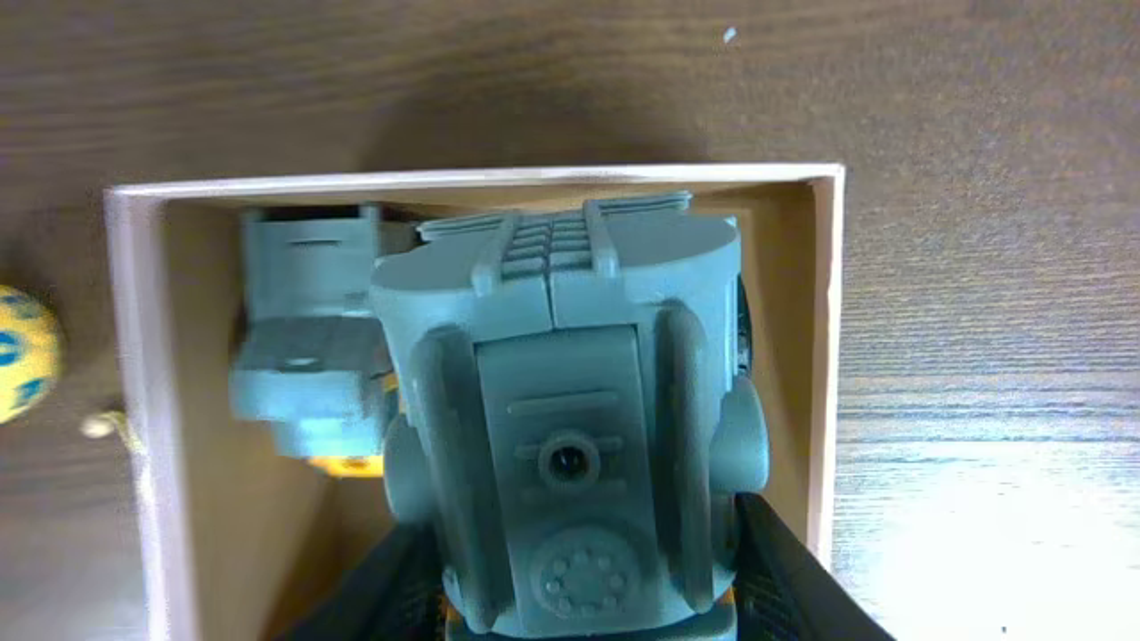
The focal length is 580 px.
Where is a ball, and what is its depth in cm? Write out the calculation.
Location: (29, 330)
Endpoints: (30, 298), (30, 408)
Size in pixels = 408 - 298 = 110 px
True size: about 4.9 cm
Depth = focal length * true size / size in pixels = 580 * 4.9 / 110 = 25.8 cm
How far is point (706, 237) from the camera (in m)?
0.078
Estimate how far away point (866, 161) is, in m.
0.226
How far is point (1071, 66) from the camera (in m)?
0.215
